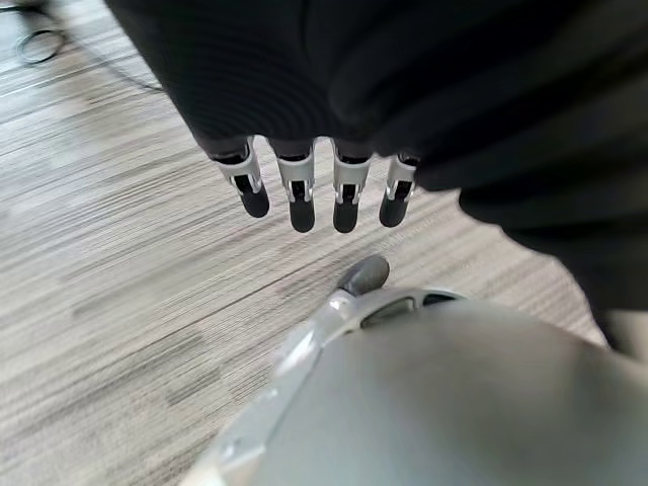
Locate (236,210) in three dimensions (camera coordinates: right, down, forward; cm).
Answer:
(-18.3, -9.9, 61.4)

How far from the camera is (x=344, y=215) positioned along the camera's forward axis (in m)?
0.177

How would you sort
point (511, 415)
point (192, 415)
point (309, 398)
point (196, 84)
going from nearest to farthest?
point (196, 84) → point (511, 415) → point (309, 398) → point (192, 415)

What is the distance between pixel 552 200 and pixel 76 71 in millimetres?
910

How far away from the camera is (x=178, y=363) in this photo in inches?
21.04

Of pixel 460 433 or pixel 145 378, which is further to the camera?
pixel 145 378

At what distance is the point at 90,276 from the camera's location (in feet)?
1.832

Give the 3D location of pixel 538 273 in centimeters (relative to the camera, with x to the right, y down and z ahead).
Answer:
(41.5, 2.5, 63.6)

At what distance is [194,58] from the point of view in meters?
0.062

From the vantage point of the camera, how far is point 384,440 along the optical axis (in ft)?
0.416

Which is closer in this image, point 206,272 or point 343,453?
point 343,453

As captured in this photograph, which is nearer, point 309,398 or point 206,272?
point 309,398

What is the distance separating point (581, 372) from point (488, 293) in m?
0.541

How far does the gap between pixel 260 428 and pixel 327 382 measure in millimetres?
41

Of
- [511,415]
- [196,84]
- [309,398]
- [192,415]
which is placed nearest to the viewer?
[196,84]

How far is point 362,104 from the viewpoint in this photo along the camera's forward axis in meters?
0.065

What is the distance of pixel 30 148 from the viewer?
1.994 feet

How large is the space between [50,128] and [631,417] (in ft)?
2.915

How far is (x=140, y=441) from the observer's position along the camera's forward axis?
1.651 feet

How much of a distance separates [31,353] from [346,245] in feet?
1.831

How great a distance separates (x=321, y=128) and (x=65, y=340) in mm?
651

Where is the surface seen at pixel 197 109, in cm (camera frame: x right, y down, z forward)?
(-3.3, -3.8, 7.9)

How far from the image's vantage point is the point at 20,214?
574 millimetres
